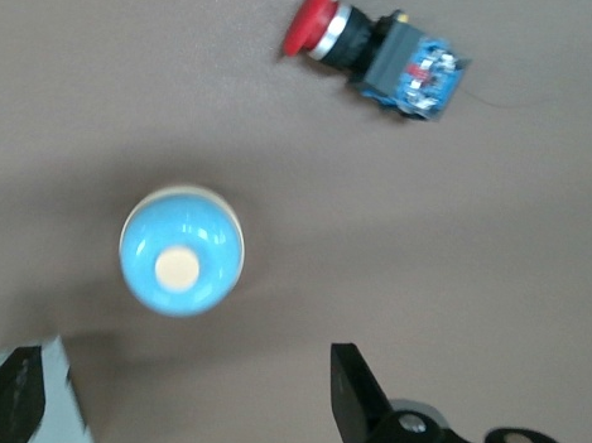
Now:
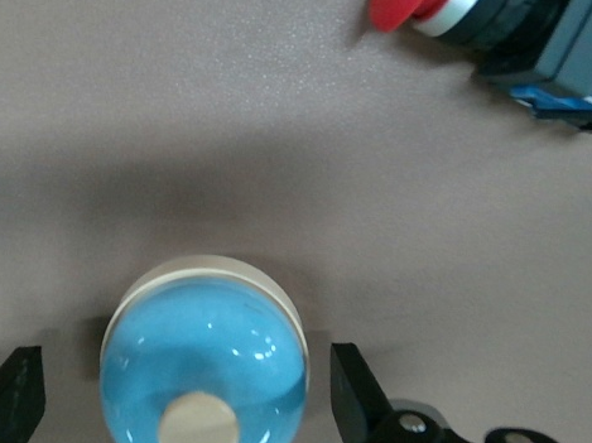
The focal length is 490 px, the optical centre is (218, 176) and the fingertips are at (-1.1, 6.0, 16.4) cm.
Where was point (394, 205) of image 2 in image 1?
[299, 157]
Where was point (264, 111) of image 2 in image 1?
[223, 98]
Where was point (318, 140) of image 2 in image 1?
[255, 119]
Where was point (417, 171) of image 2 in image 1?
[313, 138]
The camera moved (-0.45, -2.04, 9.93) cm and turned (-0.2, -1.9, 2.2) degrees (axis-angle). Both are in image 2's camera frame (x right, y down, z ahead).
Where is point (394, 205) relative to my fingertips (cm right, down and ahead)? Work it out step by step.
In image 1: (299, 157)
Lens distortion: small
With the camera's turn undone = (299, 157) rotated by (0.2, 1.9, -2.2) degrees = (315, 152)
Parallax in x = 315 - 394 = -79 px
Pixels from centre = 315 - 218 = 97 px
Depth = (focal length × move right - pixels from centre × move ahead) / parallax = (490 × (-0.45) - 97 × 9.93) / (-79) = (-220.5 - 963.21) / (-79) = -1183.71 / (-79) = 15.0 cm
Right of the camera = (x - centre x) × depth / focal length = (394 - 218) × 15.0 / 490 = 5.4 cm
Down from the camera = (y - centre y) × depth / focal length = (205 - 176) × 15.0 / 490 = 0.9 cm
From the fingertips = (right, down, depth) - fingertips = (5.4, 0.9, 15.0) - (-1.1, 6.0, 16.4) = (6.5, -5.1, -1.4) cm
Would the fingertips close on that exact spot? no
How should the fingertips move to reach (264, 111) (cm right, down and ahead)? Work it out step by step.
In image 1: (223, 98)
Lens distortion: small
With the camera's turn undone = (223, 98) rotated by (0.2, 1.9, -2.2) degrees = (236, 96)
Parallax in x = 236 - 264 = -28 px
Pixels from centre = 236 - 218 = 18 px
Depth = (focal length × move right - pixels from centre × move ahead) / parallax = (490 × (-0.45) - 18 × 9.93) / (-28) = (-220.5 - 178.74) / (-28) = -399.24 / (-28) = 14.3 cm
Right of the camera = (x - centre x) × depth / focal length = (264 - 218) × 14.3 / 490 = 1.3 cm
Down from the camera = (y - centre y) × depth / focal length = (111 - 176) × 14.3 / 490 = -1.9 cm
From the fingertips = (right, down, depth) - fingertips = (1.3, -1.9, 14.3) - (-1.1, 6.0, 16.4) = (2.4, -7.9, -2.1) cm
Would the fingertips close on that exact spot? no
